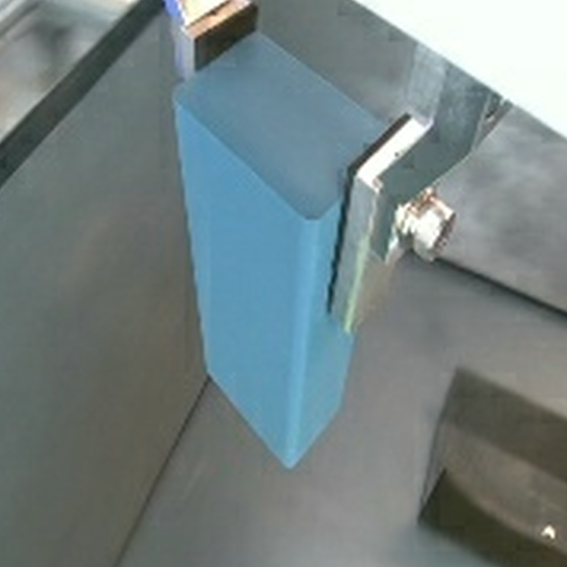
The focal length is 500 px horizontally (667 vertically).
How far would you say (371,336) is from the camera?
50.6 cm

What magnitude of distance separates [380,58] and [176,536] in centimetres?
42.1

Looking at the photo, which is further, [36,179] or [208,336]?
[36,179]

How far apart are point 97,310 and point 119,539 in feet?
0.46

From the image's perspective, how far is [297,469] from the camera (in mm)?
431

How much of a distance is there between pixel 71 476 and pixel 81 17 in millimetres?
609

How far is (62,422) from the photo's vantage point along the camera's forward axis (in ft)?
1.18

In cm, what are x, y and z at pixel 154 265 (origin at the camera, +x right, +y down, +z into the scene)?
(-11.4, -1.1, 43.6)

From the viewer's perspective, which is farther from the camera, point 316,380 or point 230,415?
point 230,415

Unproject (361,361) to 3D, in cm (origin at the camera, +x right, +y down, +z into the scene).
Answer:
(7.5, 5.8, 49.0)

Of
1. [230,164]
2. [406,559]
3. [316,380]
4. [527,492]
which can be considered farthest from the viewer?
[527,492]

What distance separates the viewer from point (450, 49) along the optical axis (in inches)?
3.02

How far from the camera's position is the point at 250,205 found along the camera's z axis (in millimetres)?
129

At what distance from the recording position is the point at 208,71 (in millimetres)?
140

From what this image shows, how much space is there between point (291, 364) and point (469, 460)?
13.44 inches

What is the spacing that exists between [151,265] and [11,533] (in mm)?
192

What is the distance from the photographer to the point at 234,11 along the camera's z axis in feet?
0.47

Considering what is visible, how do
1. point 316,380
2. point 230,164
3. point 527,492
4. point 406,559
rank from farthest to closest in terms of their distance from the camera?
point 527,492 > point 406,559 > point 316,380 > point 230,164

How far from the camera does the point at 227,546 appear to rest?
394mm

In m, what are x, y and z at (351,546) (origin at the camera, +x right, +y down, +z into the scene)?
(0.056, 0.161, 0.401)

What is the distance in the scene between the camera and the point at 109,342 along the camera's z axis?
39.5 cm

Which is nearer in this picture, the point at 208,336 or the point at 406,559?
the point at 208,336

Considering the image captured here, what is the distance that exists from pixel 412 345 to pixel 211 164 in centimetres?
40.3
